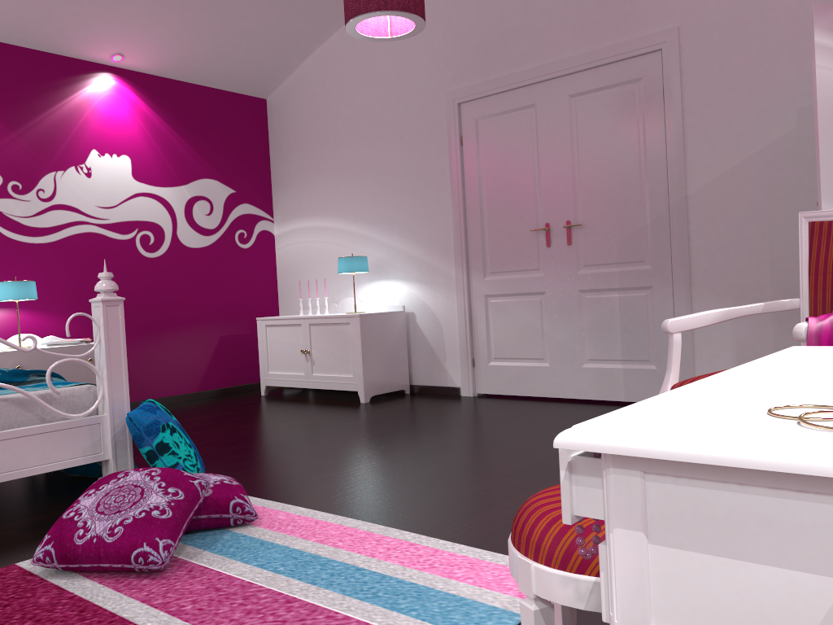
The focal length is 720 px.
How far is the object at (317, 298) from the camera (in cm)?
560.6
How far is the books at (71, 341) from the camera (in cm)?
461.0
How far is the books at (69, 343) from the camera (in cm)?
461.6
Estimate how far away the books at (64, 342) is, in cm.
459.5
